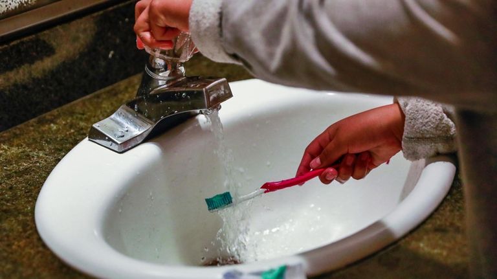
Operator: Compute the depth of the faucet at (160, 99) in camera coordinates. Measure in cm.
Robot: 89.0 centimetres
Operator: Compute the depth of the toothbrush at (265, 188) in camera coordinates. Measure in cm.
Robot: 88.6 centimetres
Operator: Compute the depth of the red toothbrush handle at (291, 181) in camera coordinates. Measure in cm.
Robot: 87.1 centimetres
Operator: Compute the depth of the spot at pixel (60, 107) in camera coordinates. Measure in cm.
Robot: 101.1 centimetres
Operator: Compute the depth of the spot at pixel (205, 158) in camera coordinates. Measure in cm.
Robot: 93.5 centimetres
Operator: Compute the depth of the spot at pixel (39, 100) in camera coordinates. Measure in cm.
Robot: 99.0 centimetres
